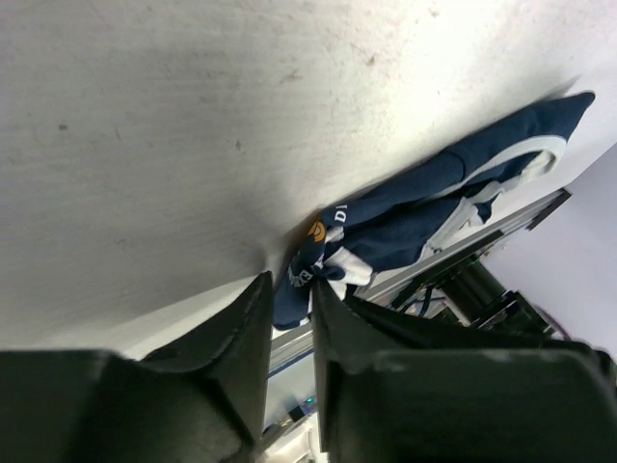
Is the point at (80,212) nearer to the camera than the point at (538,272), or the other way round? point at (80,212)
Figure out the depth difference between the point at (63,334) and the closer point at (447,432)
(in metres) Number only. 0.078
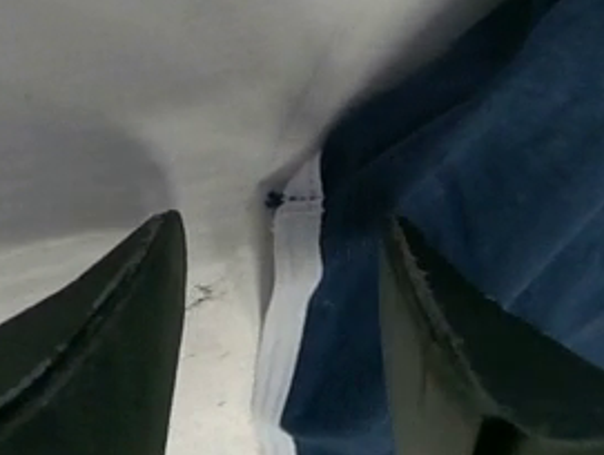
Is the point at (466,43) nearer to the camera than the point at (364,282), or the other way round? point at (466,43)
Figure out the depth difference between the point at (326,206) and the closer point at (192,30)
(in metres) Number only. 0.038
